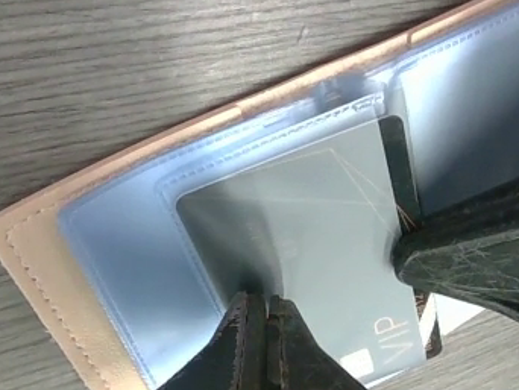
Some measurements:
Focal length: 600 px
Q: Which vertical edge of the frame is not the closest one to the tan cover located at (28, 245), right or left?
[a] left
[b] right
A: b
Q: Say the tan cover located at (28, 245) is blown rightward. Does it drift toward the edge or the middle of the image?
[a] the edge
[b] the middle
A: b
